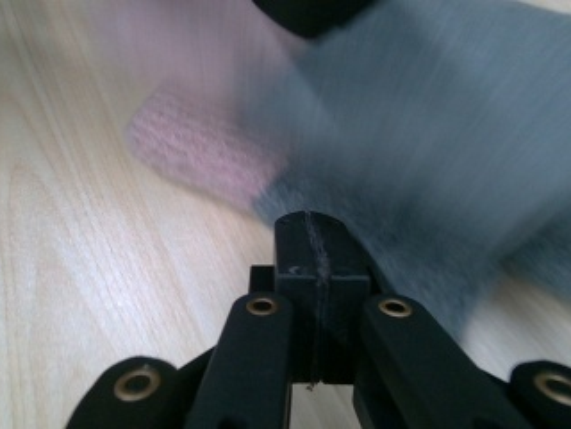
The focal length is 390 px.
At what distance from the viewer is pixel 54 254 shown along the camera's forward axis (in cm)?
12.3

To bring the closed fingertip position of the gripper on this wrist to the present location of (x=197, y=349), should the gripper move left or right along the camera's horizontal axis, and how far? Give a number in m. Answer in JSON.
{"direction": "left", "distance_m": 0.028}

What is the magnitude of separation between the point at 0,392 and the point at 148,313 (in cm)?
4.7

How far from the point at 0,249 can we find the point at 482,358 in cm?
14.5

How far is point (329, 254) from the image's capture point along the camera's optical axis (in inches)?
3.19

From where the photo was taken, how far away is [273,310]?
6.7 centimetres

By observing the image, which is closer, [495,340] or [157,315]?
[495,340]

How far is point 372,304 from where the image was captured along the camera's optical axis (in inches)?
2.75

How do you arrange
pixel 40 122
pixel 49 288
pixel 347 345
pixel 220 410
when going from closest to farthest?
pixel 220 410 < pixel 347 345 < pixel 49 288 < pixel 40 122

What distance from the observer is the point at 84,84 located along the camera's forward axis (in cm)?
15.3

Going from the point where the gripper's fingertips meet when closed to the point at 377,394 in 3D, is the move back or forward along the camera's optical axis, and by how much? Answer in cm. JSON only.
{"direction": "back", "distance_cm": 4.6}

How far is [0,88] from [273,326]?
16.7cm

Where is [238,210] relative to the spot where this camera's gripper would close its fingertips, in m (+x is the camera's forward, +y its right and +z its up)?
(0.009, -0.018, 0.008)

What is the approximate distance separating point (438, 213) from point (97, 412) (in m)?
0.085

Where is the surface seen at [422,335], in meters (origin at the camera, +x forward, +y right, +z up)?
(0.062, 0.021, -0.019)

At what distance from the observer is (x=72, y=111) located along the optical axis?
0.485 feet

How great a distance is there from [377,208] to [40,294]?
10.6 cm

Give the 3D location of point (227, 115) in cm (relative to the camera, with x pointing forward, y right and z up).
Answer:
(13.1, -2.0, 3.4)

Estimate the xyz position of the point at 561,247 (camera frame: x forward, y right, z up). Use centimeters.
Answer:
(9.5, 6.5, -0.8)

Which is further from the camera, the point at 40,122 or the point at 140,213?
the point at 40,122

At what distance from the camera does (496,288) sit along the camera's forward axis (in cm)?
9.2

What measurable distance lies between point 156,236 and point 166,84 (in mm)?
64

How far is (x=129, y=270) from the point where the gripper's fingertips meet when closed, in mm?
54

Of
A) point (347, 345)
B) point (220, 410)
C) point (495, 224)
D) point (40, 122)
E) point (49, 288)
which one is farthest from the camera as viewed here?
point (40, 122)

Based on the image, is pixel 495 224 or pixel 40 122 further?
pixel 40 122

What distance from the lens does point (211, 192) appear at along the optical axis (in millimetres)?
126

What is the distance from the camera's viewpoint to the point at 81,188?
0.435 feet
